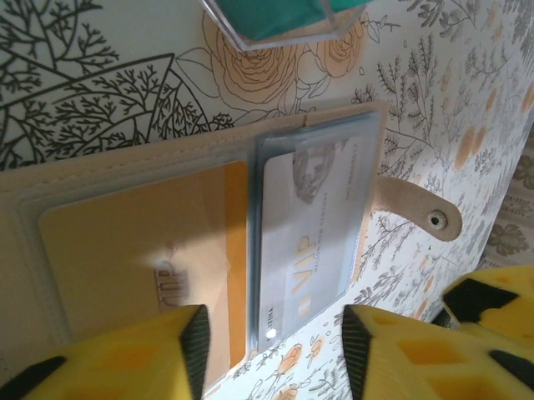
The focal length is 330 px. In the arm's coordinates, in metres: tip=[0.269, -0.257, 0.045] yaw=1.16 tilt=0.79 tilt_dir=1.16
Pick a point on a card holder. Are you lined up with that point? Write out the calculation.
Card holder: pixel (48, 196)
Where the gripper would land if lowered vertically: (227, 284)
Gap right in the picture ≈ -0.040 m
Gap up in the picture ≈ 0.044 m
Picture right, in the arm's axes = (cos(yaw), sin(yaw)) = (cos(1.16), sin(1.16)) = (0.399, 0.917)
Picture up, in the arm's axes = (-sin(yaw), cos(yaw)) = (-0.917, 0.399)
Move = gap right × picture right + gap up × picture up = -0.040 × (0.399, 0.917) + 0.044 × (-0.917, 0.399) = (-0.056, -0.019) m
New position = tip + move = (0.269, -0.257) + (-0.056, -0.019) = (0.213, -0.276) m
Distance to move = √((-0.056)² + (-0.019)²) = 0.059 m
Lined up (within 0.02 m)? 0.059 ≥ 0.02, so no
